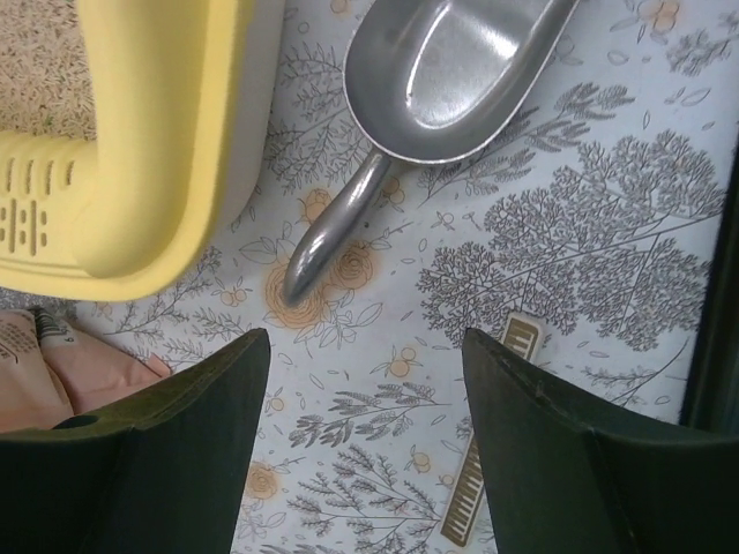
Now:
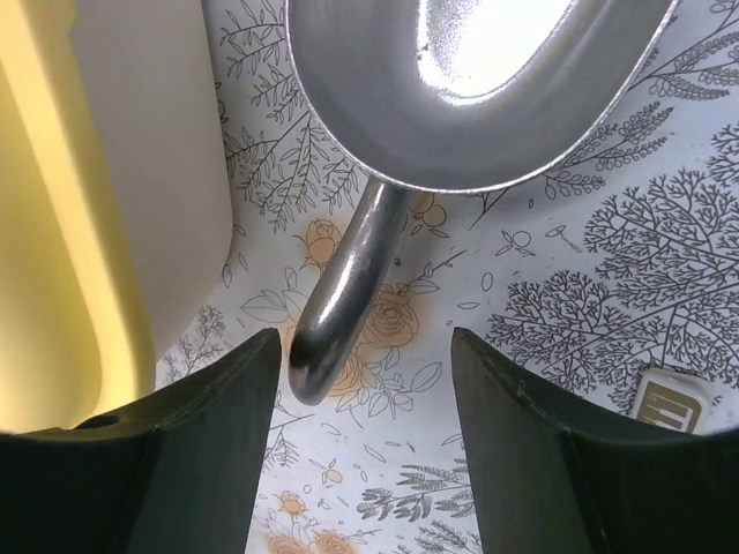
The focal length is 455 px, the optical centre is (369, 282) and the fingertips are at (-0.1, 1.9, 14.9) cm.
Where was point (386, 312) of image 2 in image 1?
[351, 262]
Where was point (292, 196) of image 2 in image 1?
[304, 171]
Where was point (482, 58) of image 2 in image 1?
[441, 107]
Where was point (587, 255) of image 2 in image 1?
[484, 233]
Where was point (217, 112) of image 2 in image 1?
[269, 105]
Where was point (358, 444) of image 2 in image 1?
[305, 373]
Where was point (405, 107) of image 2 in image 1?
[396, 122]
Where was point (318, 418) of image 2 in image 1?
[277, 348]
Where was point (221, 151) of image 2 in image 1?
[265, 130]
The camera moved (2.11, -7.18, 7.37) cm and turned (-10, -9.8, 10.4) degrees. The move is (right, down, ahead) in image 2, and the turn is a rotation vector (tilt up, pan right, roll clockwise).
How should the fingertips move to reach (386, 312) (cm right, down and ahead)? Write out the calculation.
Same point in image 1: (351, 262)
Lens distortion: small
Corrected for the turn = (351, 262) rotated by (10, 9.8, -10.4) degrees = (419, 177)
Parallax in y = 177 - 312 = -135 px
Pixels from centre = 177 - 282 = -105 px
Depth = (focal length * move down - pixels from centre * move ahead) / parallax = (455 * (-7.18) - (-105) * 7.37) / (-135) = (-3266.9 - (-773.85)) / (-135) = -2493.05 / (-135) = 18.5 cm
Right of the camera = (x - centre x) * depth / focal length = (386 - 369) * 18.5 / 455 = 0.7 cm
Down from the camera = (y - centre y) * depth / focal length = (312 - 282) * 18.5 / 455 = 1.2 cm
From the fingertips = (right, down, depth) - fingertips = (0.7, 1.2, 18.5) - (-0.1, 1.9, 14.9) = (0.8, -0.7, 3.6) cm
Between the fingers? no
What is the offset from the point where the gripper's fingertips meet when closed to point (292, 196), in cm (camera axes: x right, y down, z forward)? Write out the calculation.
Same point in image 1: (304, 171)
Lens distortion: small
Corrected for the turn = (304, 171) rotated by (10, 9.8, -10.4) degrees = (353, 92)
Parallax in y = 92 - 196 = -104 px
Pixels from centre = 92 - 282 = -190 px
Depth = (focal length * move down - pixels from centre * move ahead) / parallax = (455 * (-7.18) - (-190) * 7.37) / (-104) = (-3266.9 - (-1400.3)) / (-104) = -1866.6 / (-104) = 17.9 cm
Right of the camera = (x - centre x) * depth / focal length = (292 - 369) * 17.9 / 455 = -3.0 cm
Down from the camera = (y - centre y) * depth / focal length = (196 - 282) * 17.9 / 455 = -3.4 cm
From the fingertips = (right, down, depth) - fingertips = (-3.0, -3.4, 17.9) - (-0.1, 1.9, 14.9) = (-2.9, -5.3, 3.0) cm
Between the fingers? no
